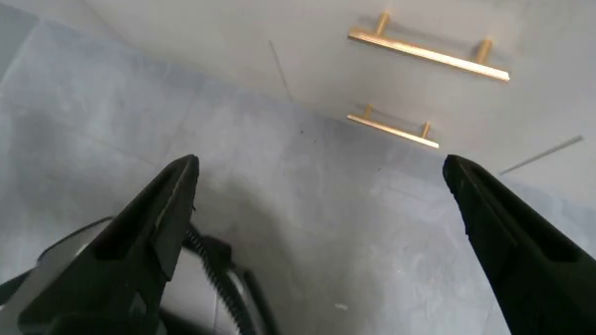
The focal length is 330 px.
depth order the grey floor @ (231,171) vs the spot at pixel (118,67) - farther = the spot at pixel (118,67)
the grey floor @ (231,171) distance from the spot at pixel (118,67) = 44.9 centimeters
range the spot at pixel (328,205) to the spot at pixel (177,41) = 43.0 centimeters
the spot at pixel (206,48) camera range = 53.8 centimeters
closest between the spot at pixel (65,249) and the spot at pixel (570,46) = the spot at pixel (570,46)
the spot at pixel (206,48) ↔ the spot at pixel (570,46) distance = 47.2 centimeters
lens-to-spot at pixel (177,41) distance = 56.3 centimeters
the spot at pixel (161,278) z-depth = 10.0 centimeters
